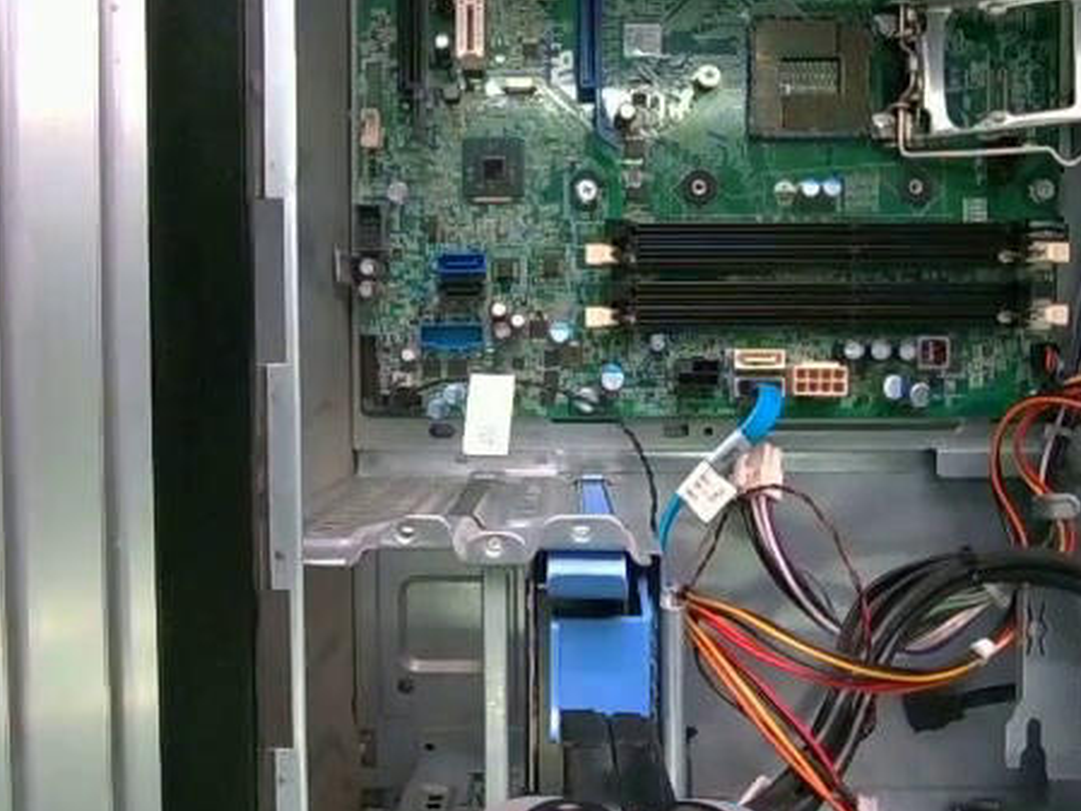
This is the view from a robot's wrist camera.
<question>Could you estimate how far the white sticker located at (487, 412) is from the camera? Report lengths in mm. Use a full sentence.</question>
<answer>Seen from the camera, the white sticker located at (487, 412) lies at a depth of 275mm.</answer>
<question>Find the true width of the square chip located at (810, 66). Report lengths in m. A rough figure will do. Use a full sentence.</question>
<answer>Side to side, the width of the square chip located at (810, 66) is about 0.04m.</answer>
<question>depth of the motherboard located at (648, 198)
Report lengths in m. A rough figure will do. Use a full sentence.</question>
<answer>The camera is separated from the motherboard located at (648, 198) by 0.33m.</answer>
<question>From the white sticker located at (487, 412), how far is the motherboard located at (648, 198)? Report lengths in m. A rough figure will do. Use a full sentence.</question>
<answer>The 3D distance between the white sticker located at (487, 412) and the motherboard located at (648, 198) comes to 0.11m.</answer>
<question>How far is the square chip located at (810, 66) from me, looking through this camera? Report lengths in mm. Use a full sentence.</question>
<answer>Along the camera's viewing axis, the square chip located at (810, 66) is 327mm out.</answer>
